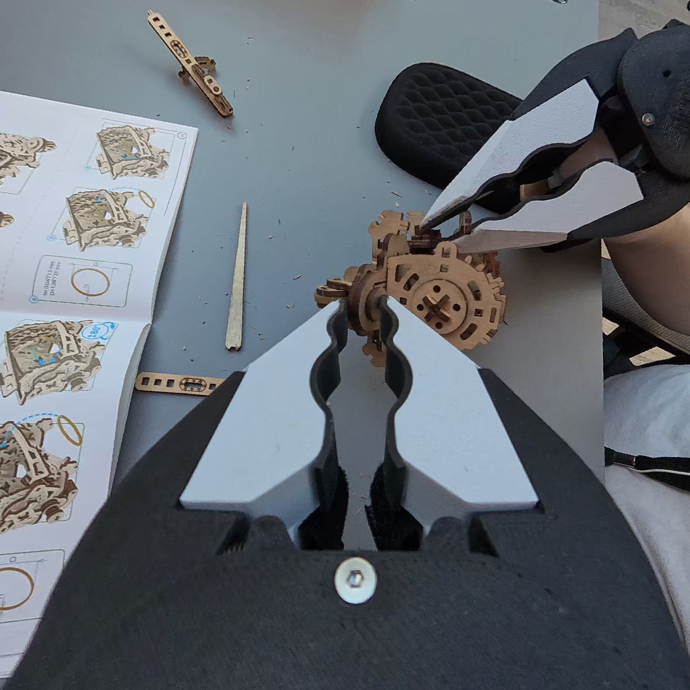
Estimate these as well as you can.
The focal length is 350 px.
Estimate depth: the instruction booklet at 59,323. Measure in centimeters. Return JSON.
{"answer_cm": 19.5}
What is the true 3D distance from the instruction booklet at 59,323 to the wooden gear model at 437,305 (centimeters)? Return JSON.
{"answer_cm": 19.4}
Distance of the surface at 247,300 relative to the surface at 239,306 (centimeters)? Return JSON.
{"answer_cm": 0.8}
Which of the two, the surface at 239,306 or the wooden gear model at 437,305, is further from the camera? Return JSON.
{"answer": "surface at 239,306"}
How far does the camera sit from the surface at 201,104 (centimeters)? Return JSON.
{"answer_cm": 26.4}
